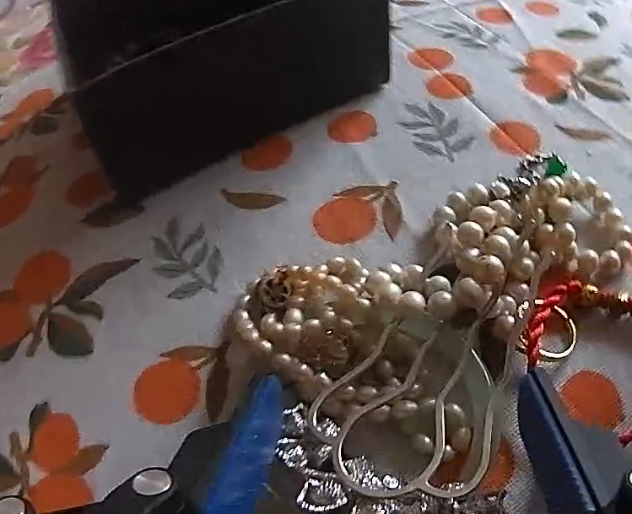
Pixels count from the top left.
the silver ornament at pixel (397, 509) z distance from camera:
115 mm
which nearer the spot at (478, 123) or the black box at pixel (226, 48):
the black box at pixel (226, 48)
sensor-to-spot at (286, 206) distance:
186 mm
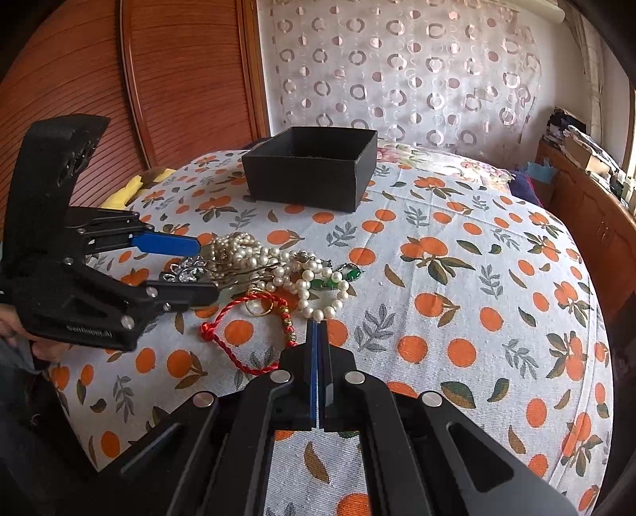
the table at pixel (476, 318) z distance from camera:
146 mm
which nearer the spot at (469, 251) or the spot at (190, 132):
the spot at (469, 251)
sensor-to-spot at (429, 78) distance:
1327 mm
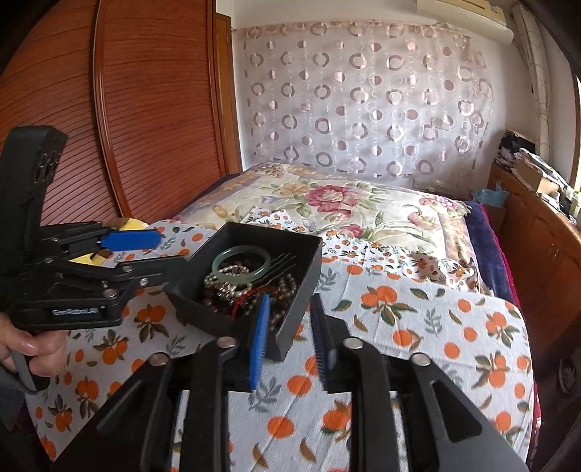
the wooden wardrobe at pixel (145, 109) z distance from camera:
691 mm
which nearer the box at pixel (304, 276) or the spot at (242, 80):
the box at pixel (304, 276)
sensor-to-spot at (305, 427) distance:
136 mm
